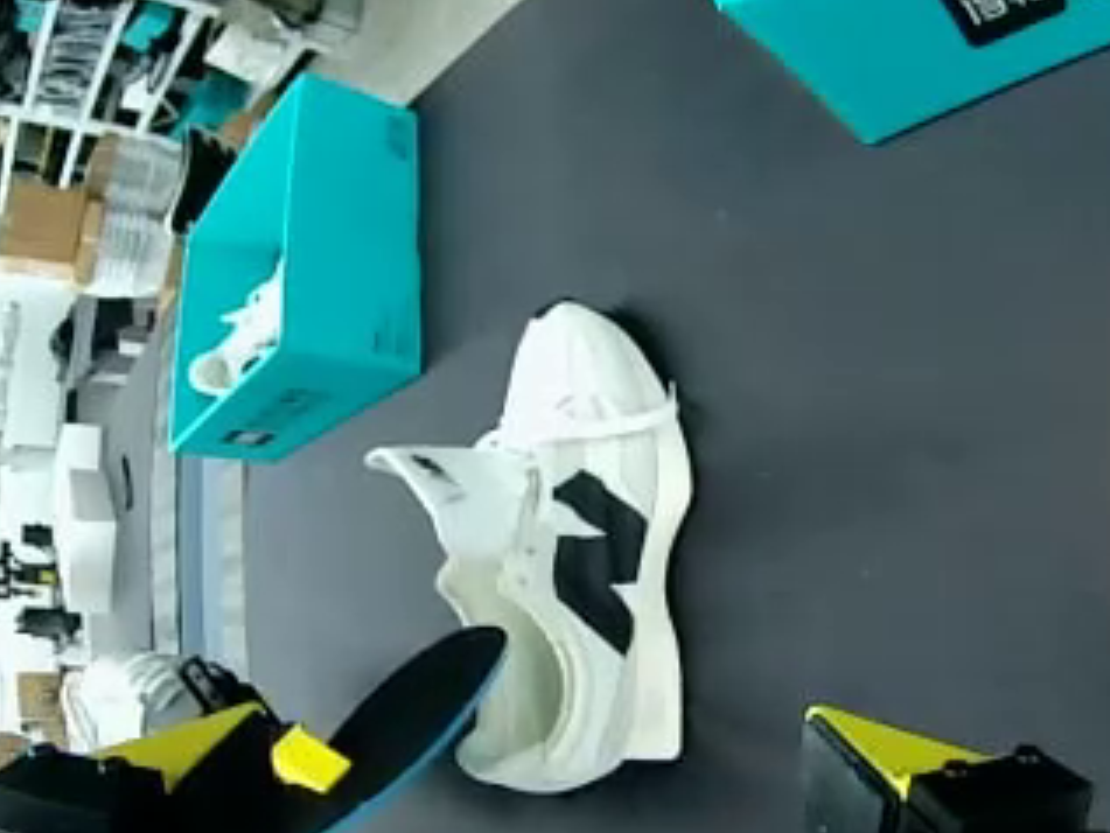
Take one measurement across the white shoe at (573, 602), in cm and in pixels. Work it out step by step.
Physical size: about 22.7 cm
Opposite edges: (508, 390), (622, 757)
Apparent size = sqrt((622 - 508)^2 + (757 - 390)^2) = 384 px
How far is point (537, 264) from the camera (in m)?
0.542
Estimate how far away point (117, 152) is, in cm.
250.0
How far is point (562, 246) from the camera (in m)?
0.523
